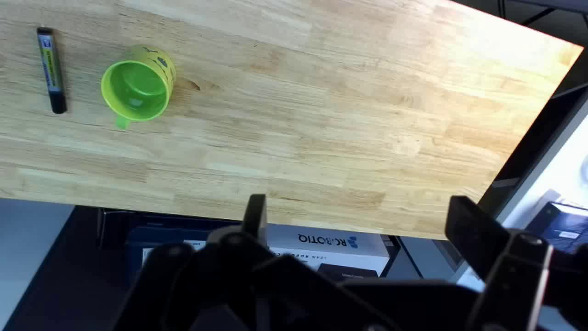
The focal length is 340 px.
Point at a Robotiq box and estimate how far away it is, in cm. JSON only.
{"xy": [326, 241], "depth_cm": 110.0}
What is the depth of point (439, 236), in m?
0.91
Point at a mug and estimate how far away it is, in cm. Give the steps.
Position in the image: (138, 92)
Endpoints: (107, 105), (175, 68)
Apparent size = sqrt((175 - 107)**2 + (105 - 68)**2) = 77 px
True size ~ 11.4 cm
Distance from the camera = focal length * true size / apparent size = 340 * 11.4 / 77 = 50.3 cm
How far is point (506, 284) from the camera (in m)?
0.09
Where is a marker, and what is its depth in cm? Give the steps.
Position in the image: (51, 70)
Endpoints: (44, 27), (61, 113)
Apparent size = sqrt((61 - 44)**2 + (113 - 27)**2) = 88 px
True size ~ 12.9 cm
Distance from the camera = focal length * true size / apparent size = 340 * 12.9 / 88 = 49.8 cm
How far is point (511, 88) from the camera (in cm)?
68.5
